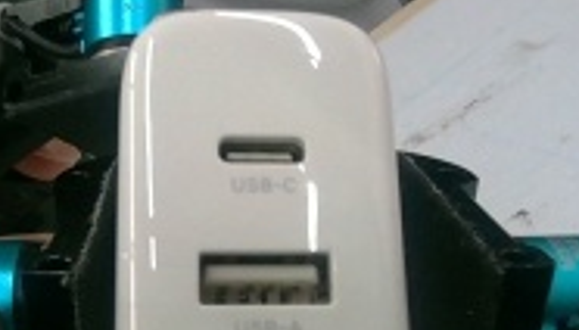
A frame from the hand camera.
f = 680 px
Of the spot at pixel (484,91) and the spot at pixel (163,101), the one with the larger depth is the spot at pixel (484,91).
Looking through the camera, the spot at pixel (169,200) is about 63 mm away.
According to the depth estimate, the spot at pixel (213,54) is 71 mm from the camera.
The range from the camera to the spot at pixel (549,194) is 334 mm.
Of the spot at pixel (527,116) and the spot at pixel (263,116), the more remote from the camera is the spot at pixel (527,116).
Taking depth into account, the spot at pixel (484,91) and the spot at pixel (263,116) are 399 mm apart.
